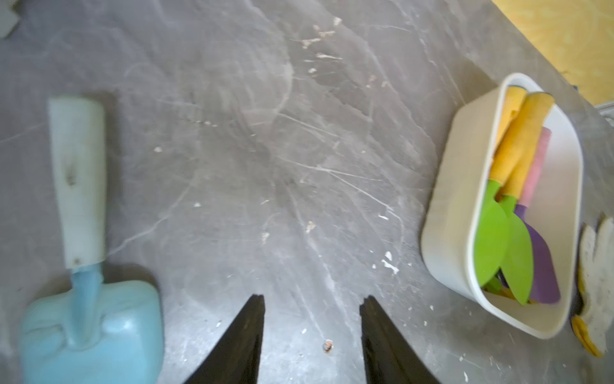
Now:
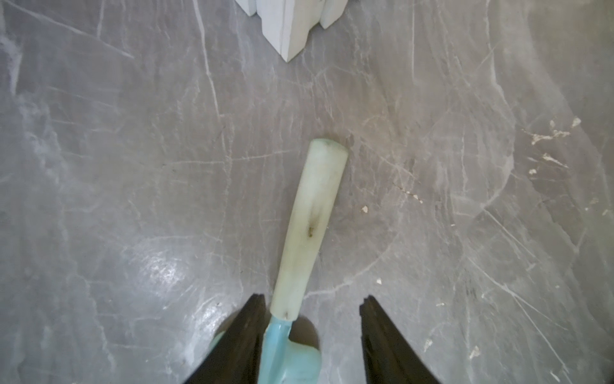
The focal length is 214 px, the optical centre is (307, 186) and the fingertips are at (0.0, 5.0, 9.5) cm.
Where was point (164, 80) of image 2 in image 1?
out of view
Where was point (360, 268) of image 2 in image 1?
[172, 201]
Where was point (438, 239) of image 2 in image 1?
[243, 151]
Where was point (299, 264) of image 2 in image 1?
[70, 212]
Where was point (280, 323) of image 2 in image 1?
[82, 272]
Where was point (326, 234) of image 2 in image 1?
[123, 184]
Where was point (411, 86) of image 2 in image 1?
[165, 28]
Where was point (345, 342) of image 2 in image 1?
[182, 266]
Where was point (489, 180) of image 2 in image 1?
[275, 88]
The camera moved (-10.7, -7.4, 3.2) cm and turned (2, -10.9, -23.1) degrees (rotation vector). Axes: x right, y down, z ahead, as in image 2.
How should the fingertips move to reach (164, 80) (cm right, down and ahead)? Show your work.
Match in image 1: out of view, so can't triangulate
Depth ≈ 13.3 cm
Right of the camera ≈ -8.9 cm
Down from the camera ≈ -6.2 cm
Offset = (right, down, depth) − fingertips = (-8.9, -6.2, 13.3) − (0.0, 5.0, 9.5) = (-8.9, -11.2, 3.8) cm
Would the fingertips close on that exact spot? no
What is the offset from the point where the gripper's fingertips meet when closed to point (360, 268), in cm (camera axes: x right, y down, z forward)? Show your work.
Match in image 1: (172, 201)
Lens distortion: small
With the camera's turn undone = (172, 201) rotated by (-2, 10.9, 23.1) degrees = (226, 165)
Shift in x = 226 − 360 = -134 px
Pixels from centre = 226 − 307 = -81 px
Depth = (focal length × move right − pixels from centre × move ahead) ÷ shift = (214 × (-10.7) − (-81) × 3.2) ÷ (-134) = (-2289.8 − (-259.2)) ÷ (-134) = -2030.6 ÷ (-134) = 15.2 cm
Right of the camera ≈ 3.7 cm
Down from the camera ≈ 5.4 cm
Offset = (right, down, depth) − fingertips = (3.7, 5.4, 15.2) − (0.0, 5.0, 9.5) = (3.7, 0.4, 5.7) cm
Would the fingertips close on that exact spot? no
